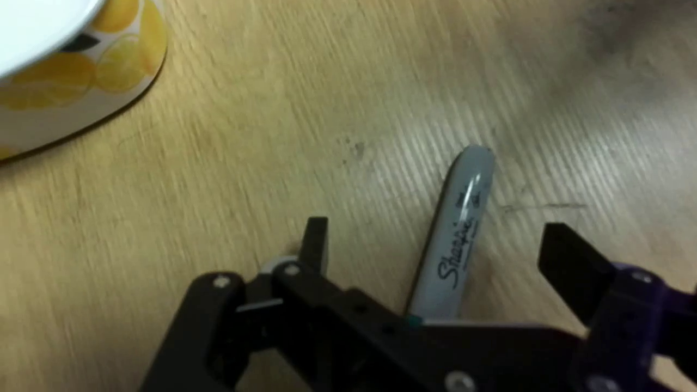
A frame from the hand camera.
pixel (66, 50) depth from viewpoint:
15.0 cm
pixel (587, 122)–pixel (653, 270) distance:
8.1 cm
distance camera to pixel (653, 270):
19.9 cm
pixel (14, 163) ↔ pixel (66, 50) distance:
8.6 cm
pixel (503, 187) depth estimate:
20.4 cm
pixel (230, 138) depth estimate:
20.4 cm
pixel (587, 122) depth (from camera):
21.3 cm
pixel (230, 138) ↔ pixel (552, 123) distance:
16.9 cm
